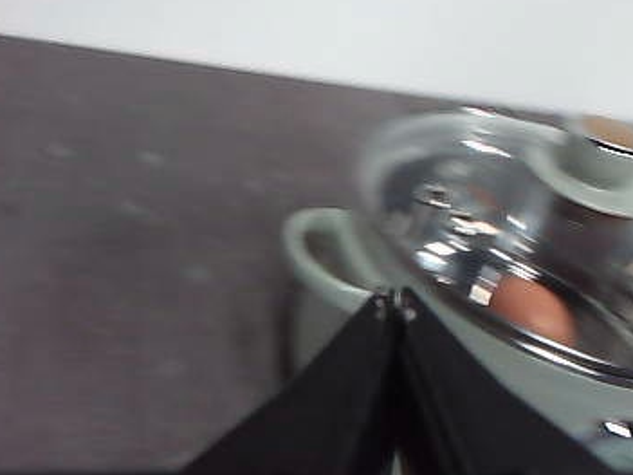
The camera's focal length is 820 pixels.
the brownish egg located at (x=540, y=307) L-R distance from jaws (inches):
3.2 right
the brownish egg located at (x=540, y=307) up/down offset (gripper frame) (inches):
6.8 down
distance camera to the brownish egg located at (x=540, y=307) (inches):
18.0
